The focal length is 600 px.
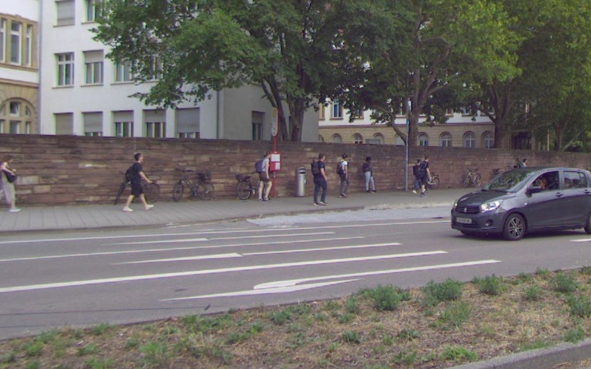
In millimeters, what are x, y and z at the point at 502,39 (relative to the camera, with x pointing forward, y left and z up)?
(24118, -8793, 5951)

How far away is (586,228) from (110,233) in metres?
10.4

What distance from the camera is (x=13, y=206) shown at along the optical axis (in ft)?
62.7

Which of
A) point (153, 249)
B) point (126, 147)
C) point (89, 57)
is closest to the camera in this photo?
point (153, 249)

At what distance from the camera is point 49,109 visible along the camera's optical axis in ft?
128

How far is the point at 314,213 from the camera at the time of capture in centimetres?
1892

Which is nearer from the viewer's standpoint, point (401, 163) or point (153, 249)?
point (153, 249)

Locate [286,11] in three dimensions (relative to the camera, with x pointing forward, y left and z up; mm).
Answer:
(20574, 282, 5713)

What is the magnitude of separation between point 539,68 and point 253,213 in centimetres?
2219

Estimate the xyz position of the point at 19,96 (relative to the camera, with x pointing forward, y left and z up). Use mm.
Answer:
(38780, 16224, 5154)

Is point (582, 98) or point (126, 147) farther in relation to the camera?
point (582, 98)

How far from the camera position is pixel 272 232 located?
43.6 ft

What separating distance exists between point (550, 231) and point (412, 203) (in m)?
9.76

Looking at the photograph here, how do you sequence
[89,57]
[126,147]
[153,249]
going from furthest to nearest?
[89,57] → [126,147] → [153,249]

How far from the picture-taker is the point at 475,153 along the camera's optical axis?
33300 mm

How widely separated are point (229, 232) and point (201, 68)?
28.1 feet

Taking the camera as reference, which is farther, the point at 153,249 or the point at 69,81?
the point at 69,81

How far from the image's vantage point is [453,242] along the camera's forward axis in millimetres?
10554

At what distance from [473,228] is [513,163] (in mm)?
24616

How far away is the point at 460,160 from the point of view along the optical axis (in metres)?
32.5

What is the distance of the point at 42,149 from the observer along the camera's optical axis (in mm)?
20842

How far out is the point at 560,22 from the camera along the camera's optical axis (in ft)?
80.7

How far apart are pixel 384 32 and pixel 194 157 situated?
875cm
